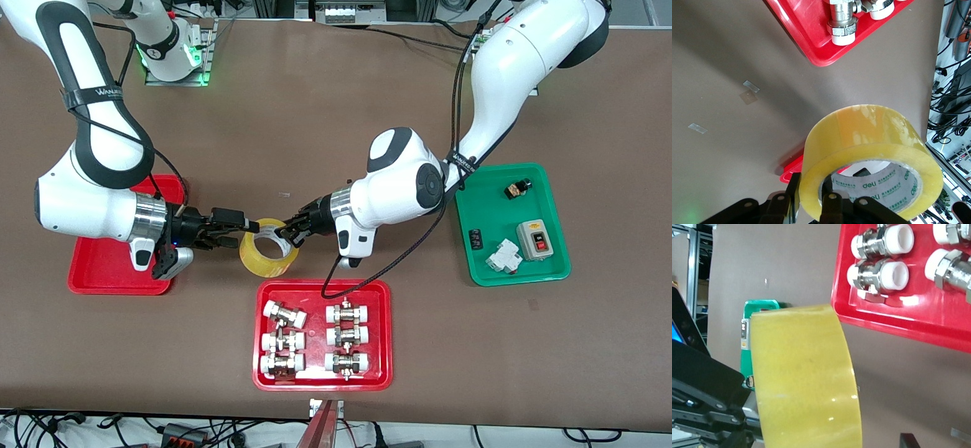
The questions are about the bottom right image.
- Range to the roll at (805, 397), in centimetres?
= 16.8
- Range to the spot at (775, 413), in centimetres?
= 16.6
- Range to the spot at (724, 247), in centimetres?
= 118.8
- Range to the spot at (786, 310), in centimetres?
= 20.4
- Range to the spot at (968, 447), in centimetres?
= 31.5
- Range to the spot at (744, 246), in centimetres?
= 98.6
